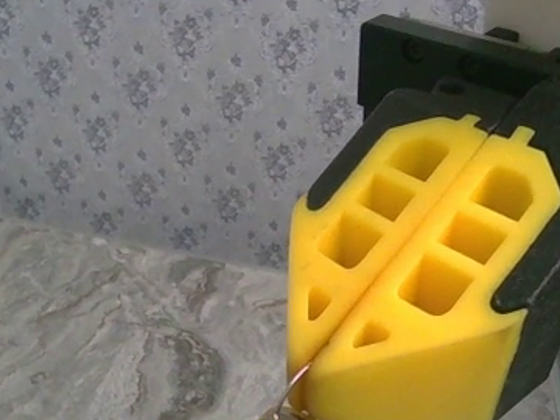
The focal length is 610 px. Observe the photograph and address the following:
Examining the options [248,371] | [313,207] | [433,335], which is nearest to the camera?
[433,335]

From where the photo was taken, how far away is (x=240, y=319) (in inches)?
23.73

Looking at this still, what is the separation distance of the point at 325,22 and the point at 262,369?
358 mm

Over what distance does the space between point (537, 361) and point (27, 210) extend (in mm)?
822

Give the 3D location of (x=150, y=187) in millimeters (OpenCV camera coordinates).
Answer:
(-165, -28, 777)

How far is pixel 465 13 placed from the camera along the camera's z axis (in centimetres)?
61.1

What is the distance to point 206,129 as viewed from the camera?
727 millimetres

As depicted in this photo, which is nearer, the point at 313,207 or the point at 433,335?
the point at 433,335

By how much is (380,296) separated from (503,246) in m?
0.024

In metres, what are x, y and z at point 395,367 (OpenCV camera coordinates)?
(0.020, 0.027, 0.105)

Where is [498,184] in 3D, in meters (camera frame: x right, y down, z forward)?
(0.043, -0.005, 0.121)

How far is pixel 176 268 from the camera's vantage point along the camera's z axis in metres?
0.677

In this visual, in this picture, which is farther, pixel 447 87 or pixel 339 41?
pixel 339 41

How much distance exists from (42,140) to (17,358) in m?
0.347

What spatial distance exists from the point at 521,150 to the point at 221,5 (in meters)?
0.590

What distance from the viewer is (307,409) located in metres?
0.112

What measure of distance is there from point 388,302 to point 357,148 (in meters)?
0.038

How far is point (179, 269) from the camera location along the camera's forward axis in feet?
2.210

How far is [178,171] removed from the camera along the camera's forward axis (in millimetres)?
759

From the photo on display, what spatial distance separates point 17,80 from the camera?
2.481ft

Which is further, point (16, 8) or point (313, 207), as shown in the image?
point (16, 8)

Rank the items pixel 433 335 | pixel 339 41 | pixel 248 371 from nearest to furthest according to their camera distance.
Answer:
pixel 433 335
pixel 248 371
pixel 339 41

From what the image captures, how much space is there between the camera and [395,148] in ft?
0.425
